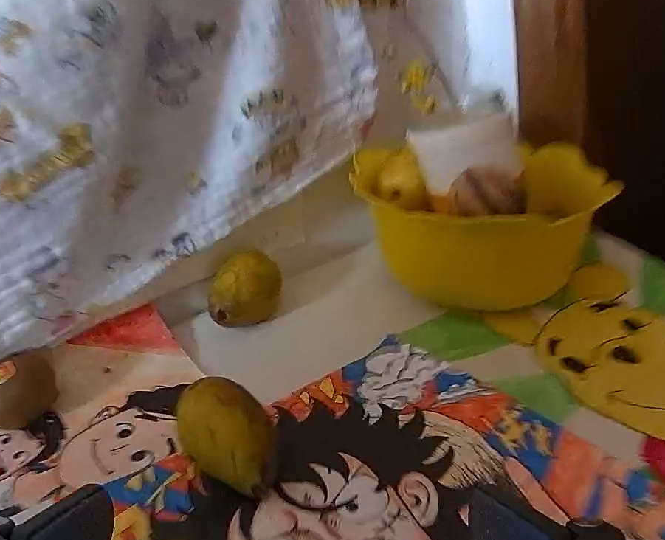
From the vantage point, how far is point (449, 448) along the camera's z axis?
30.4cm

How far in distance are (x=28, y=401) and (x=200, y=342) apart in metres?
0.144

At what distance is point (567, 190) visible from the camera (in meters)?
0.437

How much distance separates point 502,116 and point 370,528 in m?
0.288

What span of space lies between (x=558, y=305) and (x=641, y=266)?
10.8 centimetres

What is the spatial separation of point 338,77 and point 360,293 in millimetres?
184

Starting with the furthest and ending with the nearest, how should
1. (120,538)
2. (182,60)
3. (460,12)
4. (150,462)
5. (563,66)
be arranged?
(460,12)
(563,66)
(182,60)
(150,462)
(120,538)

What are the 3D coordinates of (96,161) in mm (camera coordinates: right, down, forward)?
(-154, -76, 340)

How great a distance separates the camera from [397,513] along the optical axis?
26.5cm

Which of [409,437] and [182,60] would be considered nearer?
[409,437]

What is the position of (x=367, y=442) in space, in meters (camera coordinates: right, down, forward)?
(0.021, 0.102, 0.316)

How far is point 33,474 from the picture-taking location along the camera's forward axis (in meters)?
0.306

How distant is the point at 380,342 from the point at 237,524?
0.179 meters

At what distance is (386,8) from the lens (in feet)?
1.492

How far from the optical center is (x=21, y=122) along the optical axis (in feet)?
0.985

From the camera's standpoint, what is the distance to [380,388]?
0.359 m

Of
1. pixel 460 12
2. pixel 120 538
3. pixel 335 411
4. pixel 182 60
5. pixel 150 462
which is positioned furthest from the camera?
pixel 460 12

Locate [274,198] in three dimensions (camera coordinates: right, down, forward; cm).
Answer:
(-4.6, -5.8, 44.7)

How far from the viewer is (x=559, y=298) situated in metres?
0.436

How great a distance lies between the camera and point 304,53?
0.418m

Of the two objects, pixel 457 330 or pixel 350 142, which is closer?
pixel 457 330

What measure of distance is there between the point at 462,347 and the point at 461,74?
311mm

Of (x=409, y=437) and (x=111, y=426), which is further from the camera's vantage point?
(x=111, y=426)
